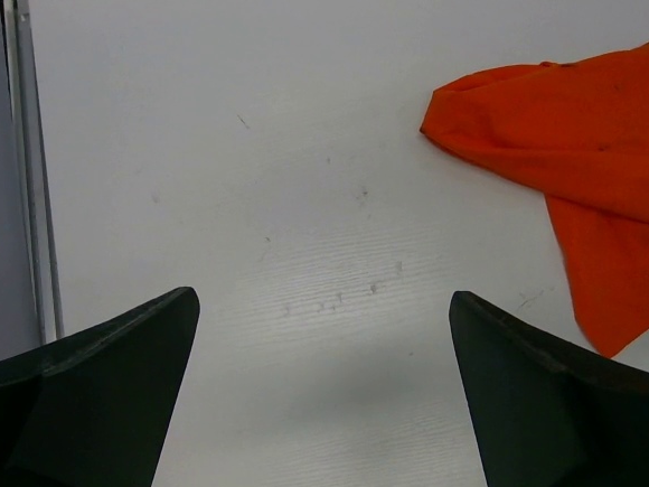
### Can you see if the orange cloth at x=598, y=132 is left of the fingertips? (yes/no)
No

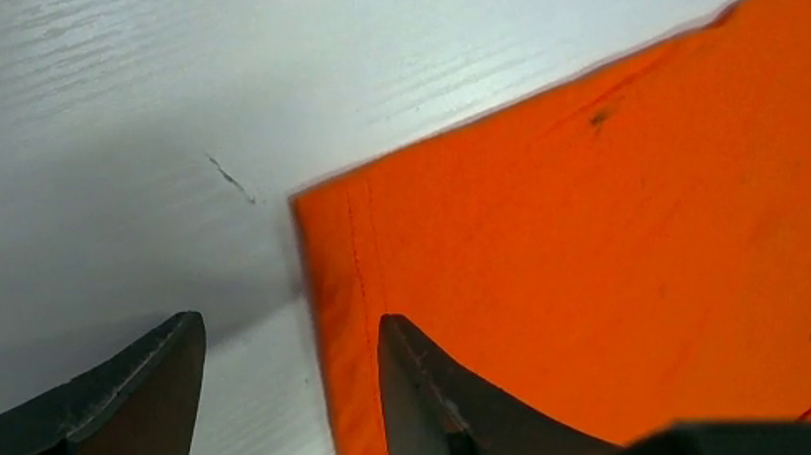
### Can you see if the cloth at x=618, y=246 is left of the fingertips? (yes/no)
No

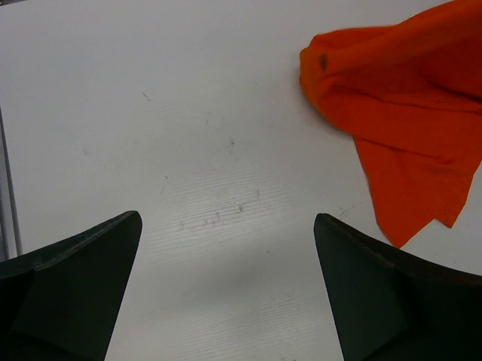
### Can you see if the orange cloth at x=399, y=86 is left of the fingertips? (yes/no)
No

